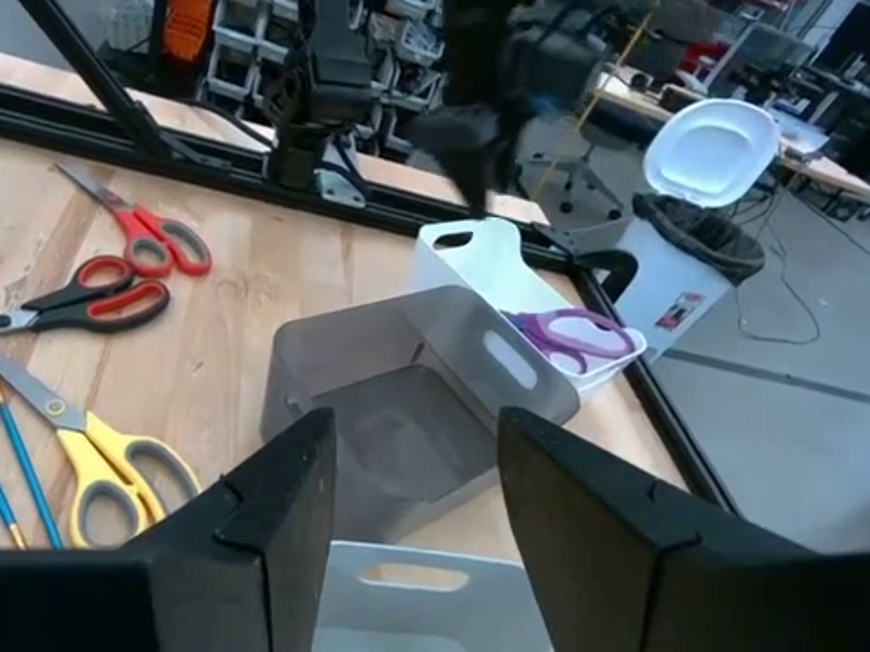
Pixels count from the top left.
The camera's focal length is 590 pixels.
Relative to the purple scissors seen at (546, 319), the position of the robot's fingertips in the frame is lower.
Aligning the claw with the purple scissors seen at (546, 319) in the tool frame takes 16 centimeters right and 12 centimeters down.
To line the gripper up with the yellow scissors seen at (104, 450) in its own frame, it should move 16 centimeters left and 13 centimeters down.
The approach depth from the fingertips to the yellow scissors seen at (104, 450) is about 20 centimeters.
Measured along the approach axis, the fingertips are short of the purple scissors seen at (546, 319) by 40 centimeters.
